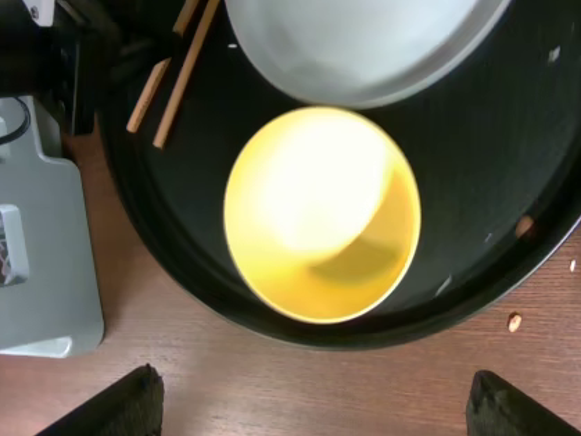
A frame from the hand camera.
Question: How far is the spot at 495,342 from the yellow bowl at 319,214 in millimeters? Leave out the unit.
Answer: 130

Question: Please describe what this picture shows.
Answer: A yellow bowl, a white dish and two thin brown sticks rest on a round black tray on a wooden surface, with parts of a grey and black device at the left.

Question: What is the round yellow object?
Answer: It is a bowl.

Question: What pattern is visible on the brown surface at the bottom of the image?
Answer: Wood grain

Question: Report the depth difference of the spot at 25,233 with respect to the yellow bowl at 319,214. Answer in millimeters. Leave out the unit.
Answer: 87

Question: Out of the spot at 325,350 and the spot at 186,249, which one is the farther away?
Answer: spot at 186,249

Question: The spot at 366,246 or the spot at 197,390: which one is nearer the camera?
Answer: spot at 366,246

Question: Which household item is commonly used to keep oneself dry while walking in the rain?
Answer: An umbrella

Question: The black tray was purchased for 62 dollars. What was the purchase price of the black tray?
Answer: The black tray was purchased for 62 dollars.

